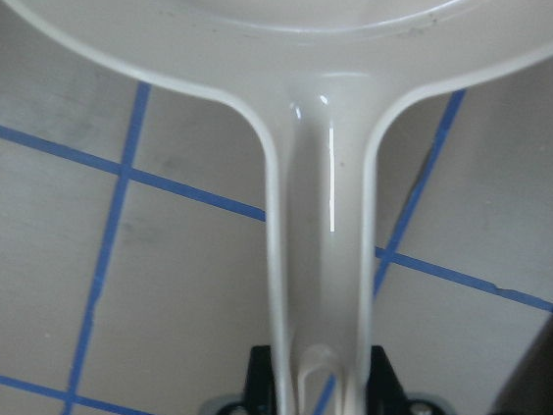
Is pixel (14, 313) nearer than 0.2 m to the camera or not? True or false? false
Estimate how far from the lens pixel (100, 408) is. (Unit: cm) ~45.3 cm
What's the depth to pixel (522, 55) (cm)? ~13.5 cm
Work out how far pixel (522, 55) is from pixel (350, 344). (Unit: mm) ~101 mm
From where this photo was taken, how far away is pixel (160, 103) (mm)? ~362 mm
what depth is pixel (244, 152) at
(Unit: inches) ~14.8 in
